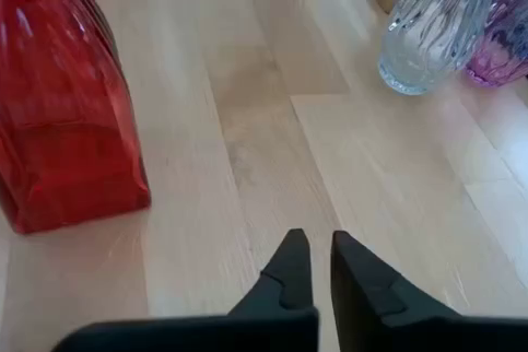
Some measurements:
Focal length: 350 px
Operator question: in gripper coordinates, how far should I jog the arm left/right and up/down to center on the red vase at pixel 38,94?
0.085 meters to the left, then 0.047 meters up
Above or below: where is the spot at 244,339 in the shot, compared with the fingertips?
below
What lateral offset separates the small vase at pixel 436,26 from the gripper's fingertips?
0.085 meters to the right
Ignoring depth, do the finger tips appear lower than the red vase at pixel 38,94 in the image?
yes
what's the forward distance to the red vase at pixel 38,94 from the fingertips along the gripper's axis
around 0.014 meters
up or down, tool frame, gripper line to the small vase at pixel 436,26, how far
0.077 meters up
